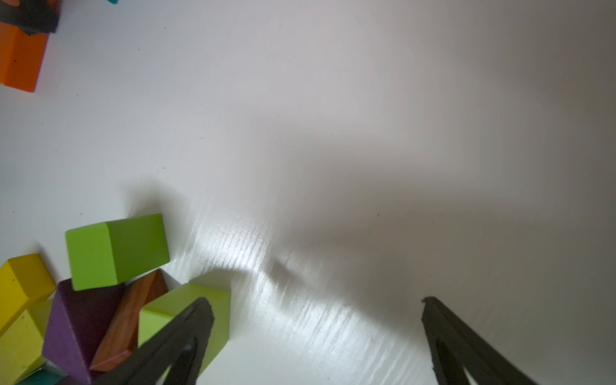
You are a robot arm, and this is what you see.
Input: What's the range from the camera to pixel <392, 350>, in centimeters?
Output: Approx. 11.1 cm.
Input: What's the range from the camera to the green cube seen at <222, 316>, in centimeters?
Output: Approx. 11.7 cm.
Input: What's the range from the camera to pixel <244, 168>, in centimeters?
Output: Approx. 12.2 cm.
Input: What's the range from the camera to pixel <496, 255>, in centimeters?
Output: Approx. 10.2 cm.
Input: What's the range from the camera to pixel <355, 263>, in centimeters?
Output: Approx. 11.4 cm.
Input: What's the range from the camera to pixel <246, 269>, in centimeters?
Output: Approx. 12.4 cm.
